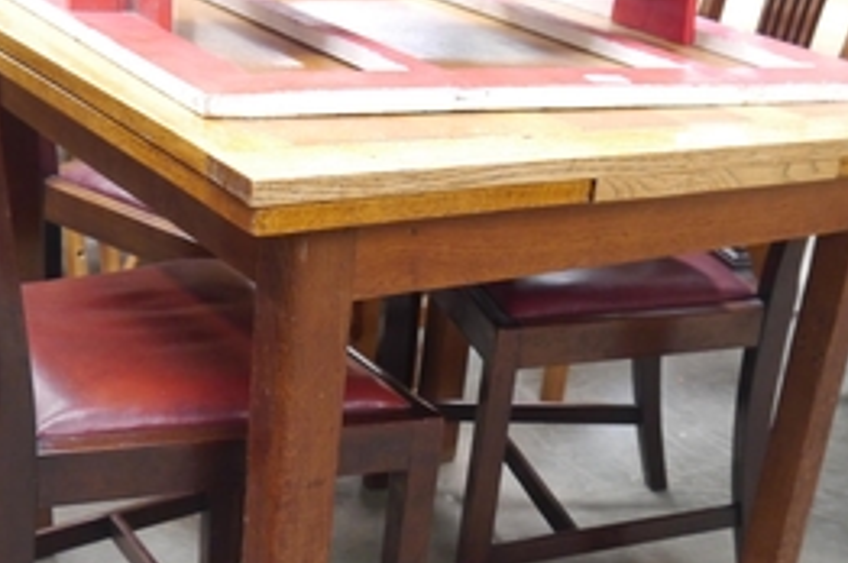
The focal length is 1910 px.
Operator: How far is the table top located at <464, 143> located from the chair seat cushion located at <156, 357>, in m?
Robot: 0.44 m
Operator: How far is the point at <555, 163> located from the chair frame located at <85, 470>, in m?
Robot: 0.55 m
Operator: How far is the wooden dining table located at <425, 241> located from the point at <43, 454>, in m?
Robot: 0.43 m
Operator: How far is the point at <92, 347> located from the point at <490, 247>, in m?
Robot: 0.45 m
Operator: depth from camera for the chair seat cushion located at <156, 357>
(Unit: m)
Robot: 1.99 m
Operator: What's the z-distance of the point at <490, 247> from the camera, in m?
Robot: 1.84 m
